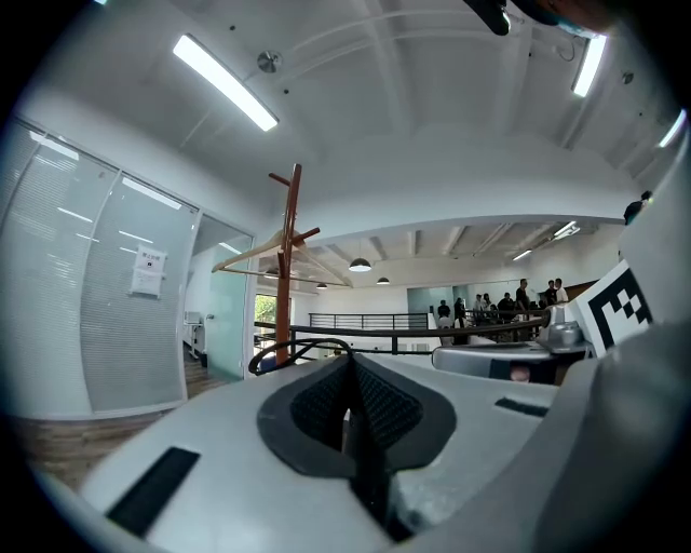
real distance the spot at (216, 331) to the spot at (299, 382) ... 321.4 cm
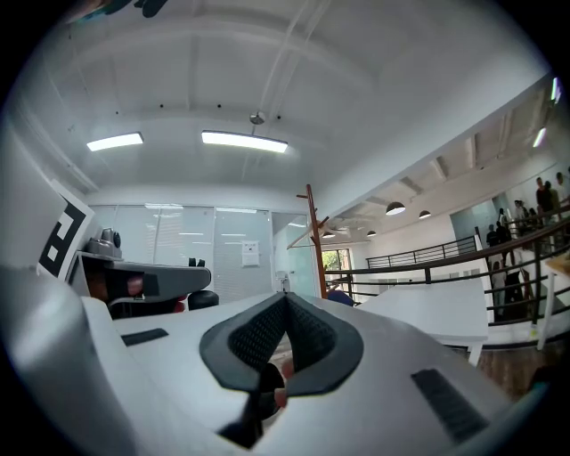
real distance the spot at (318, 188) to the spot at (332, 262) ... 429.2 cm
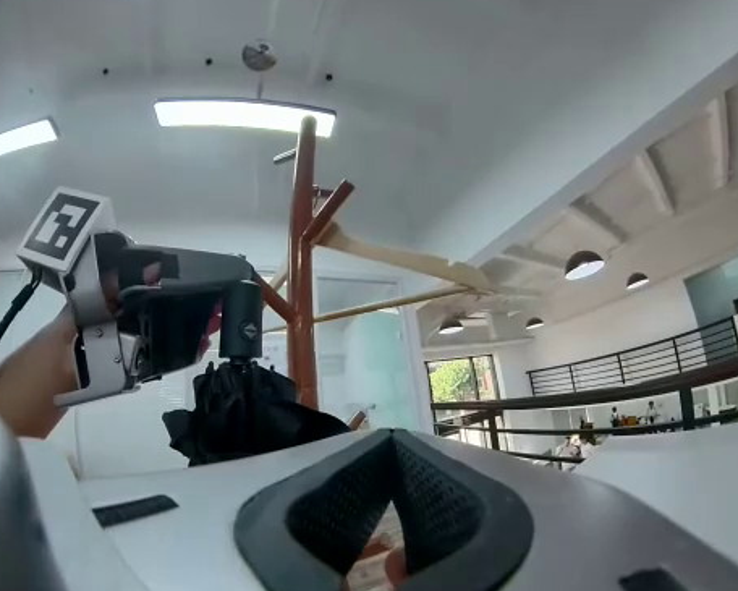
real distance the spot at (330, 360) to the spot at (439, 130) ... 261.1 cm
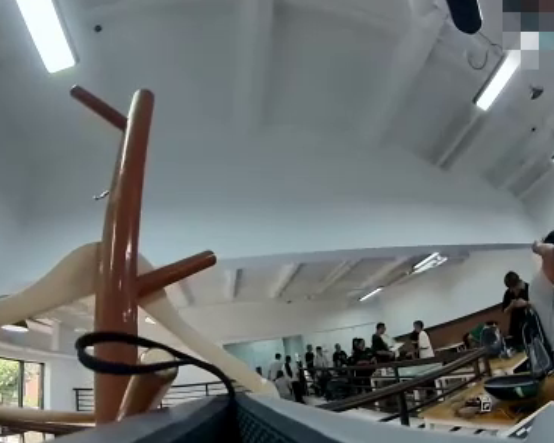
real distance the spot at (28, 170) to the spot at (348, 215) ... 336.8 cm
